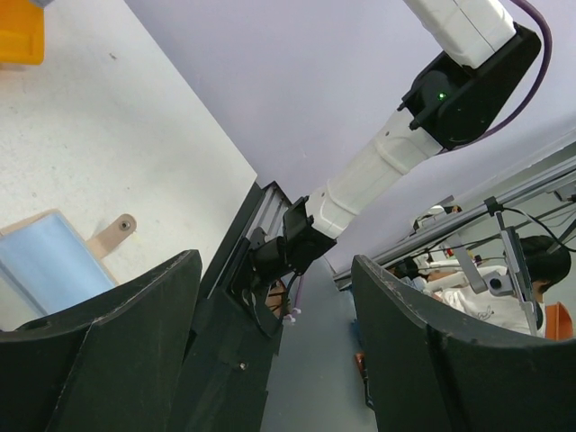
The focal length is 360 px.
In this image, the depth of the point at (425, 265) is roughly 145.1 centimetres.
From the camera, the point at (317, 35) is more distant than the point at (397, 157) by 25.5 centimetres.
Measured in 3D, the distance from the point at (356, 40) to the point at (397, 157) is 37.2 centimetres.
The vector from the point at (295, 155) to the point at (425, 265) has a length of 91.0 centimetres.
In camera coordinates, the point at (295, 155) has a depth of 80.7 centimetres.
